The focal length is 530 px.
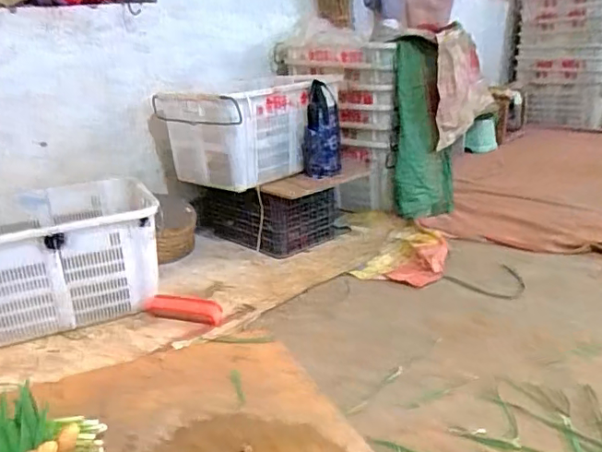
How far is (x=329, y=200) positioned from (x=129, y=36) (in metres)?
1.012

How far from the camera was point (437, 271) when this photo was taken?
1875 mm

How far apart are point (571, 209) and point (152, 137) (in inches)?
72.17

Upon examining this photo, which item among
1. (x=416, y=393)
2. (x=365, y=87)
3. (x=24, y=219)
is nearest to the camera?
(x=416, y=393)

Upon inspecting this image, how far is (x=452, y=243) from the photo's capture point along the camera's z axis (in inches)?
83.91

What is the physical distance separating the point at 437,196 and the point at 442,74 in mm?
490

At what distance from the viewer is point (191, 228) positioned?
81.27 inches

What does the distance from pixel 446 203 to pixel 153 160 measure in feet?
4.285

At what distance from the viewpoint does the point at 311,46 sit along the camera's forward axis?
98.34 inches

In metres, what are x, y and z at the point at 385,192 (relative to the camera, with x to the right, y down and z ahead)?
(0.366, -0.146, 2.401)

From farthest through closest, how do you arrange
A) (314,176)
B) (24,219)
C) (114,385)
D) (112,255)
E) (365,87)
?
1. (365,87)
2. (314,176)
3. (24,219)
4. (112,255)
5. (114,385)

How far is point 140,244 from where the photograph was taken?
157.2cm

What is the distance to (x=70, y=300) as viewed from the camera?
1.531 metres

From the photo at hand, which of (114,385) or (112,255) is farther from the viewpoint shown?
(112,255)

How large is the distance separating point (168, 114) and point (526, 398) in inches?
60.73

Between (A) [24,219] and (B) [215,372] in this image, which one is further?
(A) [24,219]

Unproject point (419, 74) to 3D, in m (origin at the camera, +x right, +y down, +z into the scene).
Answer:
(0.465, -0.607, 2.225)

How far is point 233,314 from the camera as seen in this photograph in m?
1.636

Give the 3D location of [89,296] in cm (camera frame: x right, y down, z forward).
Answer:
(-64.5, 21.5, 155.4)

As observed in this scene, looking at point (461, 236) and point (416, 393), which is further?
point (461, 236)

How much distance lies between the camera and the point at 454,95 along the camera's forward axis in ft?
7.601

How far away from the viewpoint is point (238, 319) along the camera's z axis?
1.612 metres

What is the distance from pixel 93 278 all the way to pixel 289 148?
90.3cm
